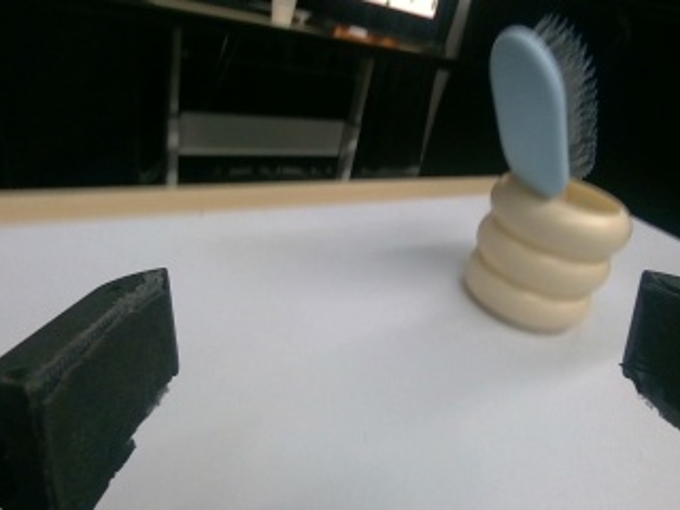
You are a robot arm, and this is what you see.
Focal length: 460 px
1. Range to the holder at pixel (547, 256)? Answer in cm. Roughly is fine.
32cm, roughly.
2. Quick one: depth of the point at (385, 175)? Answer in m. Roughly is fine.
Roughly 2.58m.
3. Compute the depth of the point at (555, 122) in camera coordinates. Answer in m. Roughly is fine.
It's 0.26m away.
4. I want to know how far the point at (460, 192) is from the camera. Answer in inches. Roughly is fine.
Maybe 26in.
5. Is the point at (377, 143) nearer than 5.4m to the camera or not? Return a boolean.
true
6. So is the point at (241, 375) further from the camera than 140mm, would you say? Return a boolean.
true
